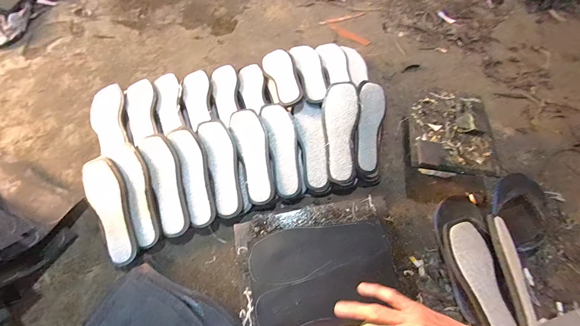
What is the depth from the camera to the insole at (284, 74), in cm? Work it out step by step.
Opposite edges: (271, 52), (294, 104)
Actual size parallel to the image plane: about 15.2 cm
Size in the image = sqrt((294 - 271)^2 + (104 - 52)^2) = 57 px
Focal length: about 260 px
Distance = focal length * actual size / size in the image = 260 * 15.2 / 57 = 69.3 cm
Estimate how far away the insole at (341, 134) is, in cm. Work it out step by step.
Opposite edges: (340, 82), (340, 184)
Actual size parallel to the image plane: about 24.4 cm
Size in the image = 184 - 82 = 102 px
Distance = focal length * actual size / size in the image = 260 * 24.4 / 102 = 62.2 cm
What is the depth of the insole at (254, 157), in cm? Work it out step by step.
Opposite edges: (241, 110), (268, 202)
Actual size parallel to the image plane: about 22.5 cm
Size in the image = sqrt((268 - 241)^2 + (202 - 110)^2) = 96 px
Distance = focal length * actual size / size in the image = 260 * 22.5 / 96 = 60.9 cm
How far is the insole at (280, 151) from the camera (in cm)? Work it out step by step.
Opposite edges: (273, 103), (294, 197)
Actual size parallel to the image plane: about 23.0 cm
Size in the image = sqrt((294 - 273)^2 + (197 - 103)^2) = 96 px
Distance = focal length * actual size / size in the image = 260 * 23.0 / 96 = 62.3 cm
